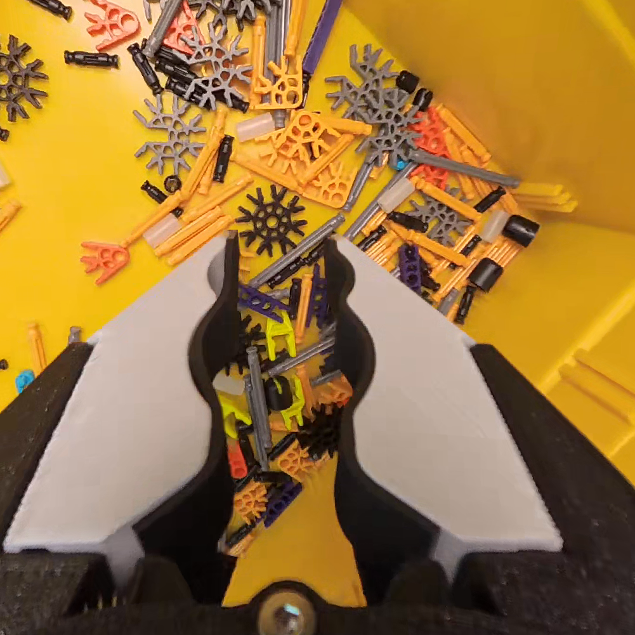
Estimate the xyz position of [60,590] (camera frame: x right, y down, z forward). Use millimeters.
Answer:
(-30, 31, 58)

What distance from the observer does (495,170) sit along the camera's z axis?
176 millimetres

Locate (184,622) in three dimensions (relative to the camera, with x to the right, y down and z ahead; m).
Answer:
(-0.014, 0.031, 0.052)

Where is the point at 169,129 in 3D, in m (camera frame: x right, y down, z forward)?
(-0.045, -0.056, 0.146)

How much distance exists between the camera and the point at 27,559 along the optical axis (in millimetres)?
61

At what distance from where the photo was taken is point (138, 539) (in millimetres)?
64

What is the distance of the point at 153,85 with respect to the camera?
0.462ft

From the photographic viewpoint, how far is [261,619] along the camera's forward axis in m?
0.053

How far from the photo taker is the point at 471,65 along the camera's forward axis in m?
0.133

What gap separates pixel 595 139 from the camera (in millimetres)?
126

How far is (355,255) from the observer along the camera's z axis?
12.4 centimetres

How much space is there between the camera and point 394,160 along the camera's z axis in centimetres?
16.1
